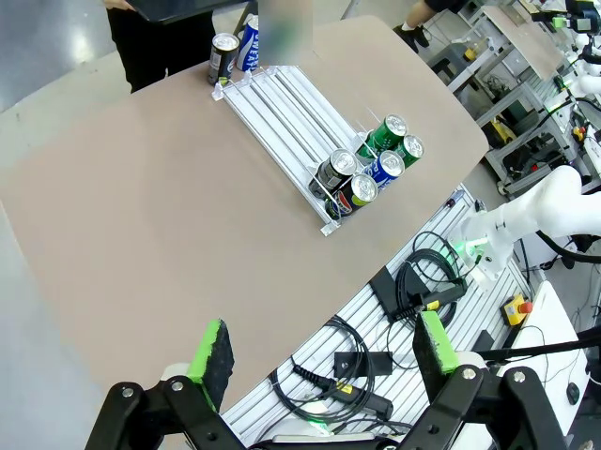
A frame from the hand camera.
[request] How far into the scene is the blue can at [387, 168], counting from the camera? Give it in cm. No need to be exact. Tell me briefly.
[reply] Close to 58cm.
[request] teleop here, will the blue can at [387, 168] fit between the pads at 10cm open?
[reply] yep
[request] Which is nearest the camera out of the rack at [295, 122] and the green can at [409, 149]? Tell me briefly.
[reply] Going with the green can.
